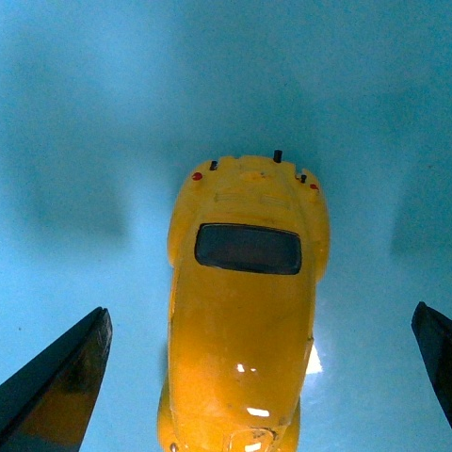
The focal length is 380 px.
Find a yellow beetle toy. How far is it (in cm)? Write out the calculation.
Pixel: (242, 310)
Opposite edges: (171, 298), (314, 306)
Apparent size = sqrt((314 - 171)^2 + (306 - 298)^2) = 143 px
True size: about 3.4 cm
Depth = focal length * true size / apparent size = 380 * 3.4 / 143 = 9.0 cm
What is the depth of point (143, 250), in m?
0.128
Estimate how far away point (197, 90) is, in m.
0.116
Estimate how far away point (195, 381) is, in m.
0.085
